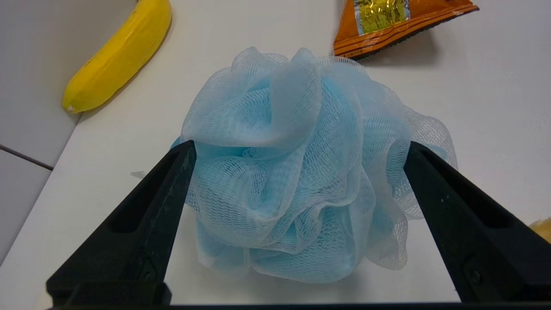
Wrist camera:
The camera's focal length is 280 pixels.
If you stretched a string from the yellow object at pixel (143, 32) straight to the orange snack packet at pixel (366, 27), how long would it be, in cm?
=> 25.8
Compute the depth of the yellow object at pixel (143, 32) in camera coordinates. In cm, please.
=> 33.1
